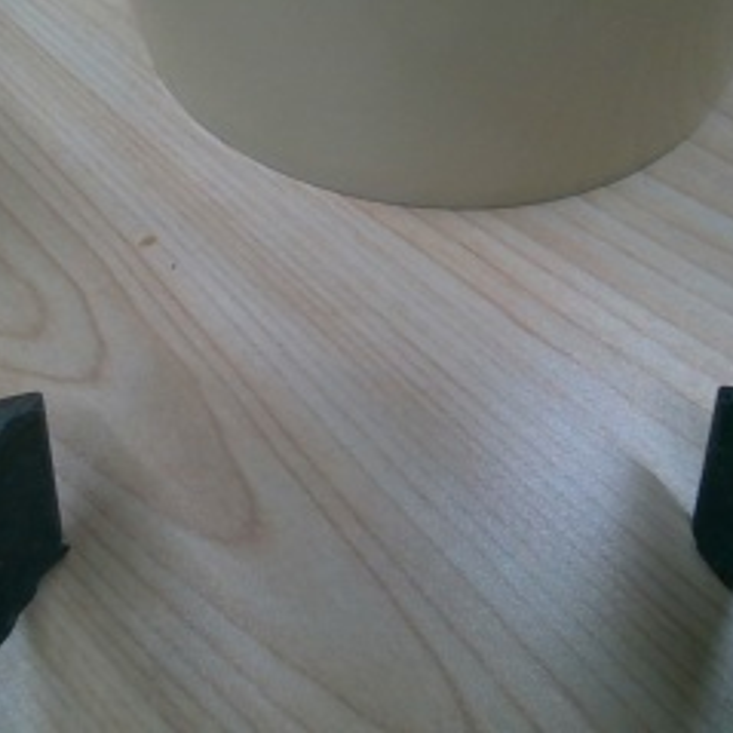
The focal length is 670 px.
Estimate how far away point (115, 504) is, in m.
0.098
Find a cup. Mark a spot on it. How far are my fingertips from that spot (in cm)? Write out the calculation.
Where the fingertips would meet: at (370, 403), depth ~ 11.2 cm
Cup: at (412, 99), depth ~ 10.4 cm
Ahead = object depth - fingertip depth = 10.4 - 11.2 = -0.8 cm
Right of the fingertips ~ 0.6 cm
Down from the fingertips ~ -4.8 cm
Distance = sqrt(ahead**2 + right**2 + down**2) = sqrt((-0.8)**2 + 0.6**2 + (-4.8)**2) = 4.9 cm
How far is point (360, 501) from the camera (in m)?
0.098
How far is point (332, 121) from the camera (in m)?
0.111
